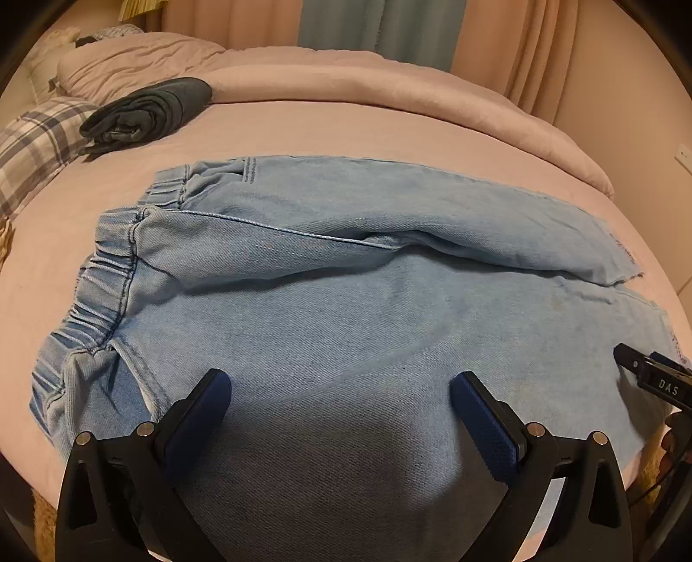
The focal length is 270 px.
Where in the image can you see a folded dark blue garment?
(147,115)

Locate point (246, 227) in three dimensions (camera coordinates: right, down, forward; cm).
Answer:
(-4.6, -3.1, 11.4)

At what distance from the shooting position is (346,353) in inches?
4.56

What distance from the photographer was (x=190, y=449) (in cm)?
6.4

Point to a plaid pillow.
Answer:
(35,143)

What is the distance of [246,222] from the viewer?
11.5 cm

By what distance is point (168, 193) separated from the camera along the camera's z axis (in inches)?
6.17

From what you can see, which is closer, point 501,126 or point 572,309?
point 572,309

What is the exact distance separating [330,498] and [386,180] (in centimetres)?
22.1

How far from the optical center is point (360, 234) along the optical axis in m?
0.136

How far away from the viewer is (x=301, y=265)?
0.127 metres

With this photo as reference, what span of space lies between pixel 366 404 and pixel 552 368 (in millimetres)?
112

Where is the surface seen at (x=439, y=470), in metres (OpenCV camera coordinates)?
(0.037, 0.070, 0.086)

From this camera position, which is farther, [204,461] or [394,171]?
[394,171]

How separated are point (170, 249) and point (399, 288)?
11.9 centimetres

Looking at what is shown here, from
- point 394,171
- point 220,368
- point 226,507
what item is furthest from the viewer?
point 394,171

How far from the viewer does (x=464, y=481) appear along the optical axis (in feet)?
0.270

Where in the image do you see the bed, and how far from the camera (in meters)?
(303, 126), 0.326 meters

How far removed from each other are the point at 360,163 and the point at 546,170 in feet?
1.543

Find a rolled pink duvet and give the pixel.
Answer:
(389, 87)

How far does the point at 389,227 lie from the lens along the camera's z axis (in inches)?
5.38
